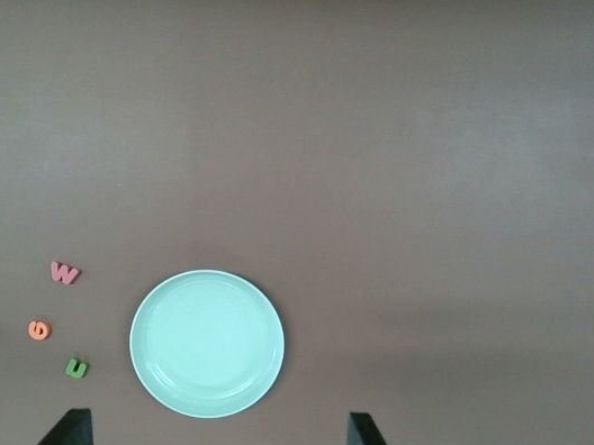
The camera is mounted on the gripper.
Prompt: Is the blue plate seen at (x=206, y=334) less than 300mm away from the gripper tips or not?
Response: No

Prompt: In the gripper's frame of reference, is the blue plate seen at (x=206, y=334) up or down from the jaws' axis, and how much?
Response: Down 82mm

